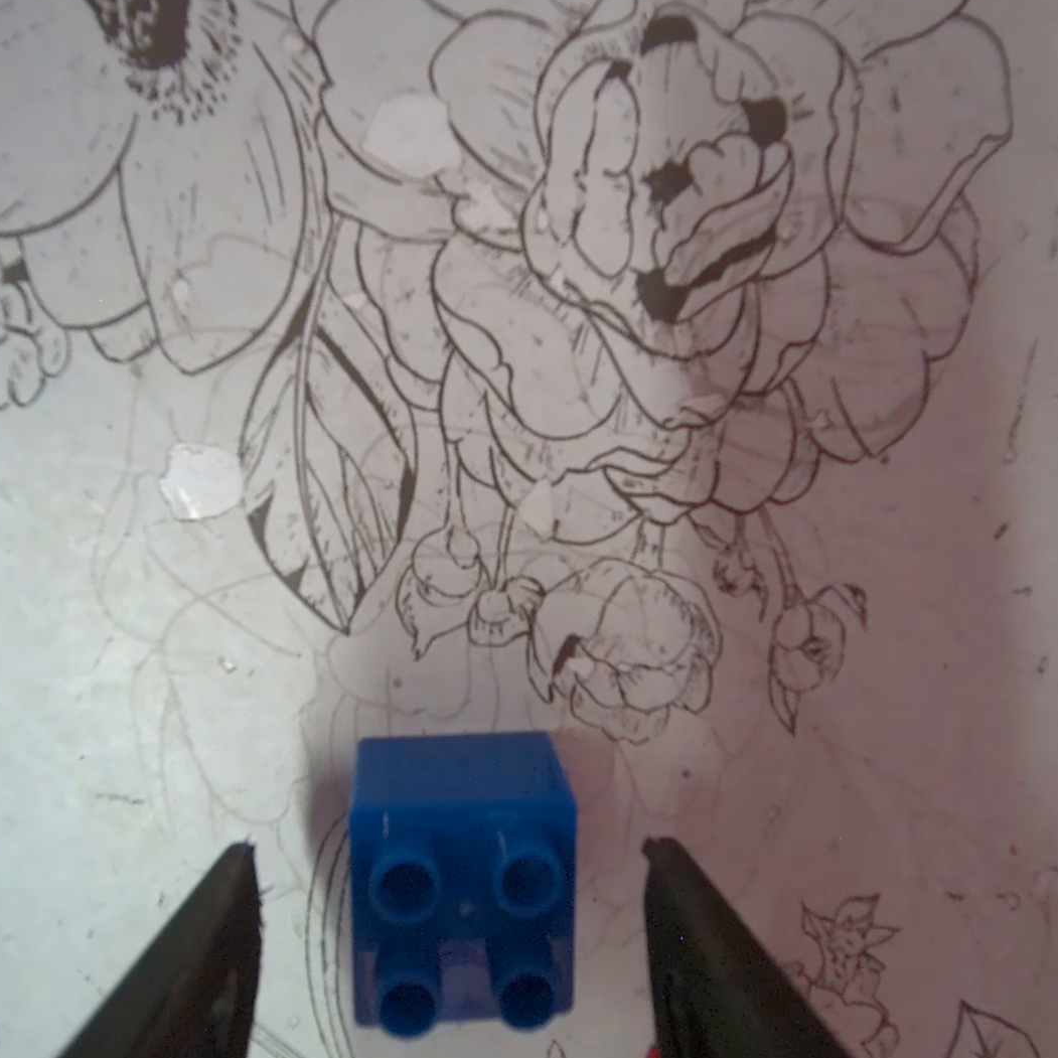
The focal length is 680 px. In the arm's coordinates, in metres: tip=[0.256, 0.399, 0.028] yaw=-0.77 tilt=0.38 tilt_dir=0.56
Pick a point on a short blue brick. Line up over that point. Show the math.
Short blue brick: pixel (459, 805)
Going straight down, the gripper lands at: (458, 883)
Gap right in the picture ~ -0.001 m
Gap up in the picture ~ 0.012 m
Picture right, in the arm's axes = (cos(yaw), sin(yaw)) = (cos(-0.77), sin(-0.77)) = (0.718, -0.696)
Picture up, in the arm's axes = (-sin(yaw), cos(yaw)) = (0.696, 0.718)
Move = gap right * picture right + gap up * picture up = -0.001 * (0.718, -0.696) + 0.012 * (0.696, 0.718) = (0.008, 0.009) m
Target = tip + move = (0.256, 0.399) + (0.008, 0.009) = (0.264, 0.408) m
Distance to move = sqrt(0.008**2 + 0.009**2) = 0.012 m
Lined up before moving (within 0.02 m)? 0.012 < 0.02, so yes
